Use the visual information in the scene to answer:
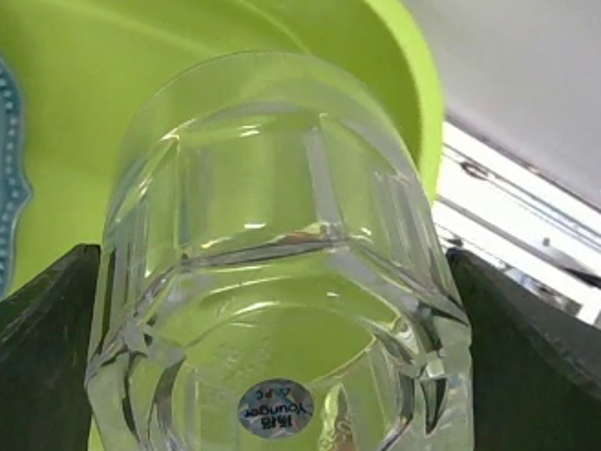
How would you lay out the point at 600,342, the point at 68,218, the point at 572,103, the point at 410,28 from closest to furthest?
the point at 600,342 < the point at 410,28 < the point at 572,103 < the point at 68,218

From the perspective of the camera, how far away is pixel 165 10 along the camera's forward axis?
274mm

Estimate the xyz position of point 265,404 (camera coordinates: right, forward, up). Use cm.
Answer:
(-0.6, 12.4, -3.0)

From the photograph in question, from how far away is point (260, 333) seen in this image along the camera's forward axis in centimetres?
11.8

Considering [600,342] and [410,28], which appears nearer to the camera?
[600,342]

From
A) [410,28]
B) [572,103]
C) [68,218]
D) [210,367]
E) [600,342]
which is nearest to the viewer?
[600,342]

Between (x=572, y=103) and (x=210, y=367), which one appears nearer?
(x=210, y=367)

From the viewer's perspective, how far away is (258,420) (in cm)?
12.4

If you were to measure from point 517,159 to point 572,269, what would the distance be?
6.2 centimetres

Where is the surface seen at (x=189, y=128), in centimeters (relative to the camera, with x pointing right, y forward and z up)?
(-2.3, 14.7, 2.0)

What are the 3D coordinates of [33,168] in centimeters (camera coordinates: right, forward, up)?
(-10.5, 27.9, 2.2)

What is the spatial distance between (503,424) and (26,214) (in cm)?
22.1

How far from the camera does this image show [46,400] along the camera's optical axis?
11.0 centimetres

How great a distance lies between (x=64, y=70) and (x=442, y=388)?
0.687ft

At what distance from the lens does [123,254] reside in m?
0.12

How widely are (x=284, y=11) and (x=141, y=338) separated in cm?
17.1

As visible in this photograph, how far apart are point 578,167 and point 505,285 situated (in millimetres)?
226

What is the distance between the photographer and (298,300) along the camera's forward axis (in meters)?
0.12

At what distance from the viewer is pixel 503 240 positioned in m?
0.35

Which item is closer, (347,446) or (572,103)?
(347,446)

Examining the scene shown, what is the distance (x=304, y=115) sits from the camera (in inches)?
5.51

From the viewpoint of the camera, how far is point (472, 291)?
13.2 centimetres
